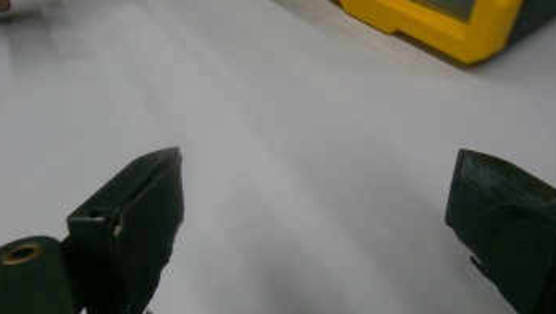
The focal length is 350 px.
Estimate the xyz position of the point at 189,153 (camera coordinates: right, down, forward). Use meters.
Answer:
(-0.054, -0.002, 0.213)

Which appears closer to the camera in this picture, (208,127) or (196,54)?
(208,127)

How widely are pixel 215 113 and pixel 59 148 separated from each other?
0.107m

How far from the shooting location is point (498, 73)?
220mm

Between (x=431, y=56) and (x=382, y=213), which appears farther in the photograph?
(x=431, y=56)

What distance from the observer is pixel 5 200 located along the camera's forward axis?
209 millimetres

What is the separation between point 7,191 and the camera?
0.214m

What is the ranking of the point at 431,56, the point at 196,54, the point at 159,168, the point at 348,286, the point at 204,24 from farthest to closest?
the point at 204,24, the point at 196,54, the point at 431,56, the point at 348,286, the point at 159,168

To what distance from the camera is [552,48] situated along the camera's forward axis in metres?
0.227

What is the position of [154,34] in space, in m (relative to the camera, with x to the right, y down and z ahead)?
(-0.112, -0.113, 0.314)

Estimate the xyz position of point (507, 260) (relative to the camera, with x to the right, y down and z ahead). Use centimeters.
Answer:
(5.0, 2.3, 7.4)

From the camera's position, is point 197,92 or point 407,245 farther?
point 197,92

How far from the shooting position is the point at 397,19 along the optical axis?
0.808 feet

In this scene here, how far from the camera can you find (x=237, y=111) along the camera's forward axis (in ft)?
0.759

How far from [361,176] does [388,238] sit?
3.7cm

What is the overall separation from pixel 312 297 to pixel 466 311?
0.200ft

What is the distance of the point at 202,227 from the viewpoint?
178 mm

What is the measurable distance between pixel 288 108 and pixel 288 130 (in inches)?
0.79

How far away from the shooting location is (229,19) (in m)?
0.313

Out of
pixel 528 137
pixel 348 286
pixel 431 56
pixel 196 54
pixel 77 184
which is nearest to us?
pixel 348 286

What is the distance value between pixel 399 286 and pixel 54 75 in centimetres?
30.7

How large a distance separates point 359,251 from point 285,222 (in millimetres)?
38

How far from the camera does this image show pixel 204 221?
0.180 metres
